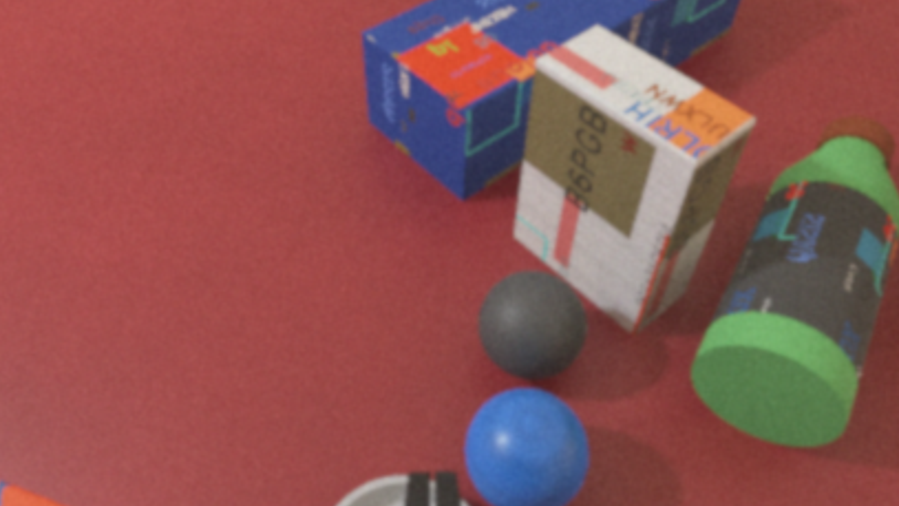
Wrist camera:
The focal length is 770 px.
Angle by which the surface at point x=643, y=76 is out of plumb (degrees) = 90 deg
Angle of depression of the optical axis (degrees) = 51 deg
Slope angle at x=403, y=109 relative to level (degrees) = 90 deg
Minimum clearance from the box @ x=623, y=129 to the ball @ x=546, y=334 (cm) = 1.7 cm
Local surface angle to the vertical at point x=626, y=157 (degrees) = 0 deg
